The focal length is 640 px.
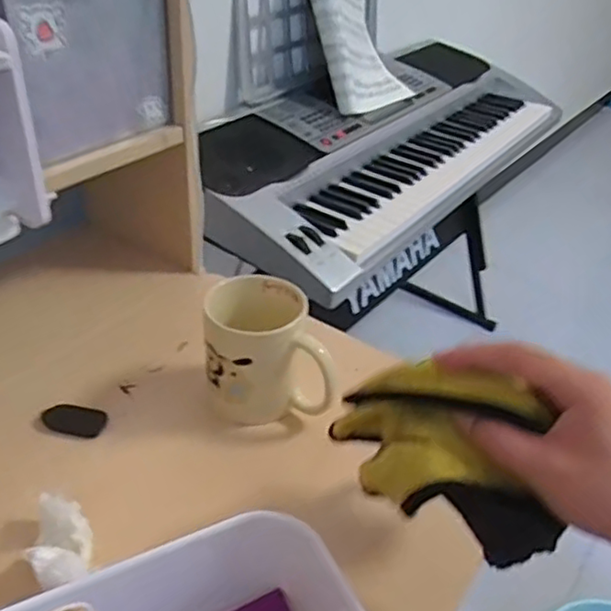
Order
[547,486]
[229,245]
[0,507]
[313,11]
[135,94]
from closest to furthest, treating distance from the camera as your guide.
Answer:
[547,486]
[0,507]
[135,94]
[229,245]
[313,11]

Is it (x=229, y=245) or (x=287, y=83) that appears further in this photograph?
(x=287, y=83)

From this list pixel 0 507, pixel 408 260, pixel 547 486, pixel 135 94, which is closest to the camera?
pixel 547 486

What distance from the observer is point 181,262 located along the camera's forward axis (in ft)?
2.304

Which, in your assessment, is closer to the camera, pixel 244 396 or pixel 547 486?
pixel 547 486

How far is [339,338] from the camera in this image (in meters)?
0.615

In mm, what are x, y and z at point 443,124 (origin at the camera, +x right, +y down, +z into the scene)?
(281, -369, 1298)

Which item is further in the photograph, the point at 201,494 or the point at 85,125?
the point at 85,125

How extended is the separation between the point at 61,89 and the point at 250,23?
67.2 cm

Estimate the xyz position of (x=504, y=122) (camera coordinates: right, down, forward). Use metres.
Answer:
(0.421, -0.388, 1.352)

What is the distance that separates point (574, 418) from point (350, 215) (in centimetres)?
69.9

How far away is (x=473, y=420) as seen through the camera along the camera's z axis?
323mm

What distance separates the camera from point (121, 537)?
0.447 m

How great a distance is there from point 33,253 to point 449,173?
0.722m

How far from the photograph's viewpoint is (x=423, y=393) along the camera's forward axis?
1.112 feet

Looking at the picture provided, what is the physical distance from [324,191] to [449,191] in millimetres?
210

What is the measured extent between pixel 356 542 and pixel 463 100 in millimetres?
1219

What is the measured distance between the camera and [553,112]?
148.5cm

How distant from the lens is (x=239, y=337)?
48.3cm

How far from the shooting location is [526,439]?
0.307 m

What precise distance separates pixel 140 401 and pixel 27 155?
218mm

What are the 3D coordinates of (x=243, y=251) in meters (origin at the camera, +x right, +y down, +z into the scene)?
(-0.088, -0.076, 0.907)

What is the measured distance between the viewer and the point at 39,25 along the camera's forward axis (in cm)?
47.4
